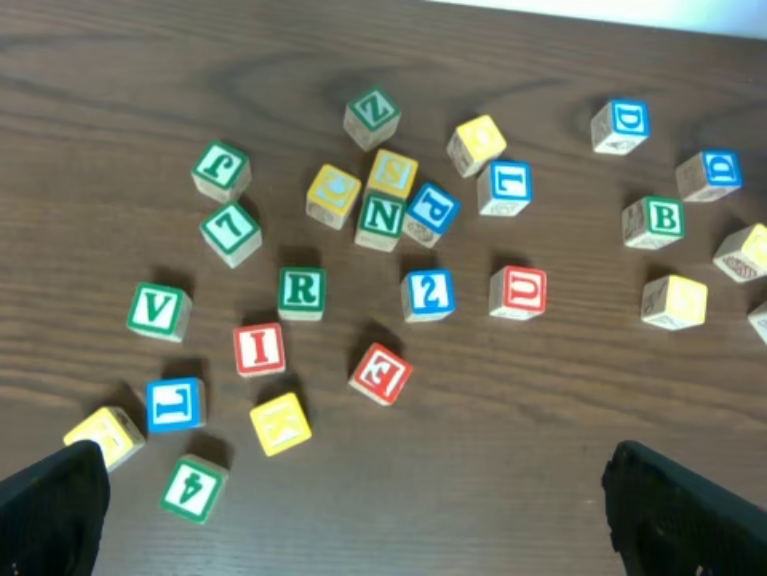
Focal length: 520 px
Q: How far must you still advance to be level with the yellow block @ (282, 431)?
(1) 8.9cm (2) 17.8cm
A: 2
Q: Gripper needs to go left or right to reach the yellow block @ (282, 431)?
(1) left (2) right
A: 1
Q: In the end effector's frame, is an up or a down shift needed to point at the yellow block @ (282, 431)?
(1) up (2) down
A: 2
